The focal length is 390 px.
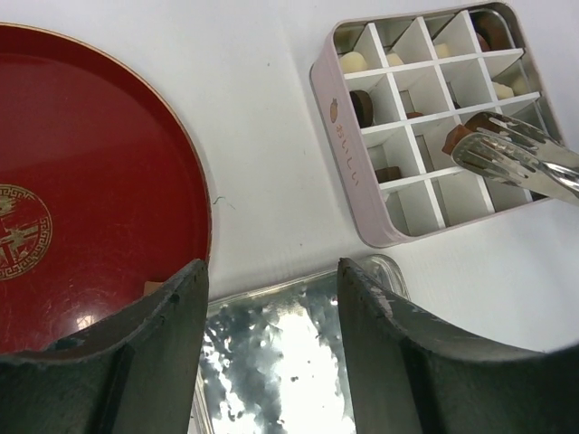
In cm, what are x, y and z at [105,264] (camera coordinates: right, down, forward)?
(-13.8, 3.5, 28.6)

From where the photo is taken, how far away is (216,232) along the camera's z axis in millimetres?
313

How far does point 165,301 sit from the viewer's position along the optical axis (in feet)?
0.324

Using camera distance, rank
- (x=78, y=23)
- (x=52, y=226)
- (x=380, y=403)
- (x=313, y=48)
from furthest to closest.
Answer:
(x=313, y=48) → (x=78, y=23) → (x=52, y=226) → (x=380, y=403)

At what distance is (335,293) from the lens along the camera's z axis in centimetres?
32.5

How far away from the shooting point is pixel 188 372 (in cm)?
11.1

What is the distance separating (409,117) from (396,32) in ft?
0.258

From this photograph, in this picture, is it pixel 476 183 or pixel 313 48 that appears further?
pixel 313 48

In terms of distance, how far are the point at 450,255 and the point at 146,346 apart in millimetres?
331

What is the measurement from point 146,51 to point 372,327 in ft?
1.043

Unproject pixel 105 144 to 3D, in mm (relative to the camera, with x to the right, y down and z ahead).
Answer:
(-145, -57, 302)

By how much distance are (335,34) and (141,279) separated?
0.251m

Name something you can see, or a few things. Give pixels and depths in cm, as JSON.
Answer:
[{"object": "metal tray", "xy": [284, 363], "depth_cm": 30.5}, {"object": "pink box", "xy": [348, 146], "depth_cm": 31.7}, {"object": "red plate", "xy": [68, 136], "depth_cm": 29.6}]

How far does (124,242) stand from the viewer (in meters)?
0.292

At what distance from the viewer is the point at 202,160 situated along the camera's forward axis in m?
0.320

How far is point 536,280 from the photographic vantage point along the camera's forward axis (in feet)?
1.226

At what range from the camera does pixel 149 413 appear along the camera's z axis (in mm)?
78

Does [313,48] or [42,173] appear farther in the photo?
[313,48]
